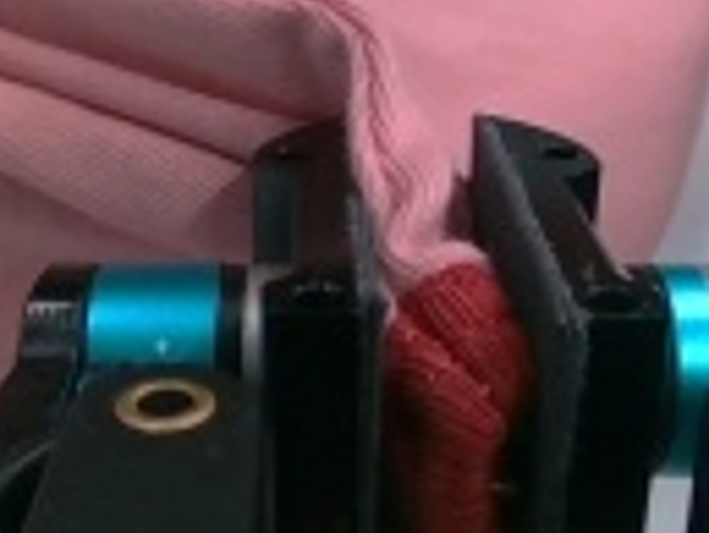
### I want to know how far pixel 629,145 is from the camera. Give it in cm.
Around 26.4 cm.

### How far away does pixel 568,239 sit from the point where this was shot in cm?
Around 9.0 cm.

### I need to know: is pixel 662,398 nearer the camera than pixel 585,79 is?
Yes.

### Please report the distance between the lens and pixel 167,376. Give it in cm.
Around 7.5 cm.

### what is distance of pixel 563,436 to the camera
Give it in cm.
Around 8.3 cm.

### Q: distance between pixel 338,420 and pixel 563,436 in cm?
Around 1.5 cm.

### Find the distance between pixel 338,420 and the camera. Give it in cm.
Around 8.3 cm.

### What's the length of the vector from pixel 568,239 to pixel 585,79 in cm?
Around 19.2 cm.

